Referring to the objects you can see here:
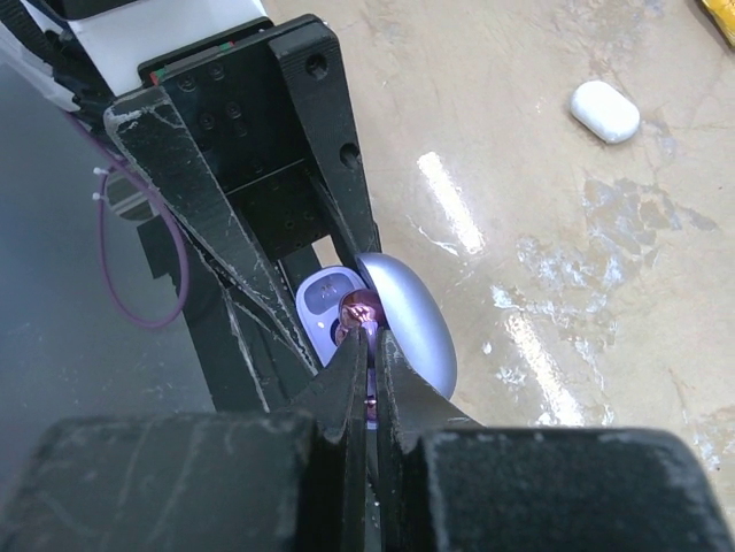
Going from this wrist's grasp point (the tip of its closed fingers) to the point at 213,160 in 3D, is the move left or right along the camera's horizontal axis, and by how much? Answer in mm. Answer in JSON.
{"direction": "left", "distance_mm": 60}

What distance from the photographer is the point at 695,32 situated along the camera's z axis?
43.6 cm

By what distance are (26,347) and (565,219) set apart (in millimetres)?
575

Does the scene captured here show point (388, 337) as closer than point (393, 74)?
Yes

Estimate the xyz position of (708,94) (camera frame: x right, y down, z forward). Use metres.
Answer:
(0.313, -0.177, 0.421)

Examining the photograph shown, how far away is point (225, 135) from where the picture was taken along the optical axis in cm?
16.6

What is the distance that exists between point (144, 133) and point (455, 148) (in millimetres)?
361

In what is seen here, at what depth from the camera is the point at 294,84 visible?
0.491ft

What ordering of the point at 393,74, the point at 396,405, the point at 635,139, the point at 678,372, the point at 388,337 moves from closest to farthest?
the point at 396,405 < the point at 388,337 < the point at 678,372 < the point at 635,139 < the point at 393,74

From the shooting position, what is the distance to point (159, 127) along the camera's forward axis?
5.49 inches

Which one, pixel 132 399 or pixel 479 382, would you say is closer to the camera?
pixel 479 382

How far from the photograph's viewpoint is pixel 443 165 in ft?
1.484

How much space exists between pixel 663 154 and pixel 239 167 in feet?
1.341

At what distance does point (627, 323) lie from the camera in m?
0.393

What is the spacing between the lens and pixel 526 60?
0.460 metres

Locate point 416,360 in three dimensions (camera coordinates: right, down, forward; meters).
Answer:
(0.013, 0.025, 0.146)

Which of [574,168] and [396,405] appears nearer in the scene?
[396,405]

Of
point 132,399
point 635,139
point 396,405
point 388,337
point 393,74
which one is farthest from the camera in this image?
point 393,74

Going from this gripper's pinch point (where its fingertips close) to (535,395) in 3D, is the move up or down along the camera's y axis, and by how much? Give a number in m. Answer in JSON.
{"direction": "down", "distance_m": 0.080}

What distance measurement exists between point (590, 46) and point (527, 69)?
0.066 m

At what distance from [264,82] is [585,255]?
0.345 meters

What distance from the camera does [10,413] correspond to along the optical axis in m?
0.473

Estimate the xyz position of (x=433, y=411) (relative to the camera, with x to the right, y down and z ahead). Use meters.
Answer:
(0.010, 0.023, 0.080)

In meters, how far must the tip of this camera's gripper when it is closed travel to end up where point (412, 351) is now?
0.014

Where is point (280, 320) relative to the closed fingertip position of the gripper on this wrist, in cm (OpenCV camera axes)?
(-3.3, -0.4, 1.5)

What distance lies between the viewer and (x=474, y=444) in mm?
33

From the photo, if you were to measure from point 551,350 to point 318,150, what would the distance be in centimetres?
31.5
